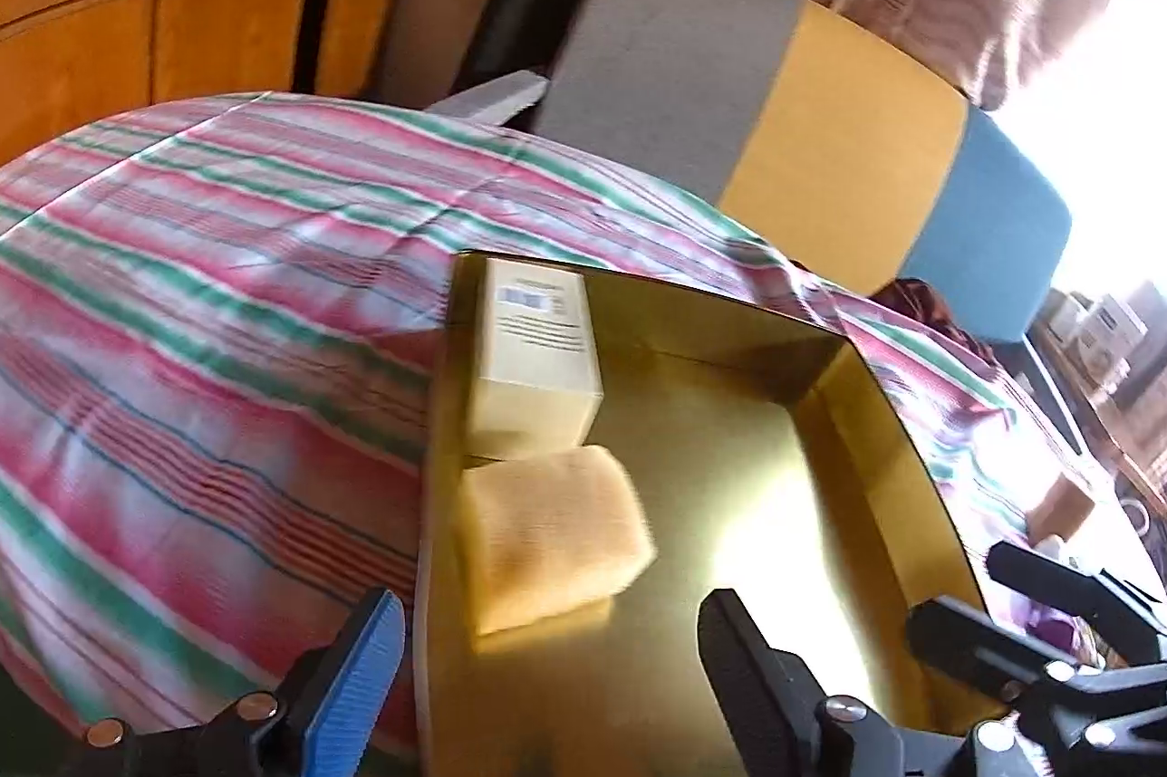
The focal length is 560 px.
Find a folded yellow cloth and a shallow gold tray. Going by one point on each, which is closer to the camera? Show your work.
Folded yellow cloth: at (554, 540), depth ≈ 19.3 cm
Shallow gold tray: at (862, 449), depth ≈ 31.7 cm
Depths: 19.3 < 31.7
Answer: folded yellow cloth
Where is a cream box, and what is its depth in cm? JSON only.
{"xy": [535, 368], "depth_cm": 22.9}
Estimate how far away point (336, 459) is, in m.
0.23
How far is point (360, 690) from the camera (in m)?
0.09
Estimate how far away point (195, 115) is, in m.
0.43
